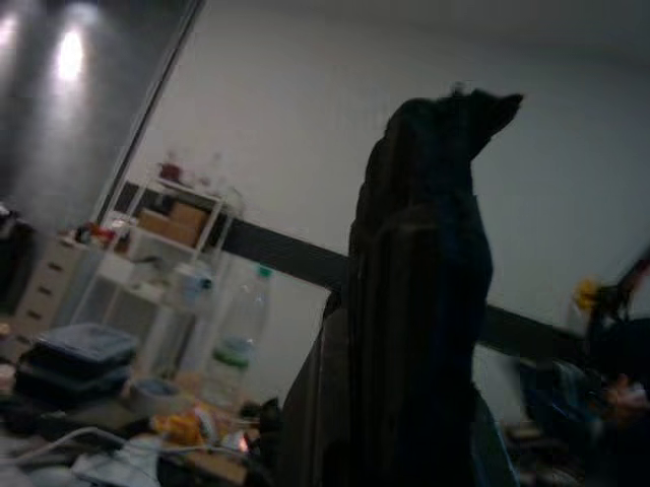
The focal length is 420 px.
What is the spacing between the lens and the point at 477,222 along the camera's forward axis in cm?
6.5

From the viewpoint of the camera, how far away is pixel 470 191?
0.068 m

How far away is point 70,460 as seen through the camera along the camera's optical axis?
1.467 feet

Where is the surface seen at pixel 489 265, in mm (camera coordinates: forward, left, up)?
(64, -25, -3)

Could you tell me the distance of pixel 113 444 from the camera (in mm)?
489

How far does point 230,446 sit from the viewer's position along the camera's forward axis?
582mm

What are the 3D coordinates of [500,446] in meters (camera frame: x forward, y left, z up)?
(0.072, -0.030, -0.035)

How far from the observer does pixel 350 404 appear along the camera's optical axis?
0.067 m

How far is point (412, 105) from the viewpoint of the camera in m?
0.075

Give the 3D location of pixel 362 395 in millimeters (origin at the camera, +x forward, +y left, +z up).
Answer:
(65, -5, -24)

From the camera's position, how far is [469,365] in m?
0.066

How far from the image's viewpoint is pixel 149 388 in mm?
725
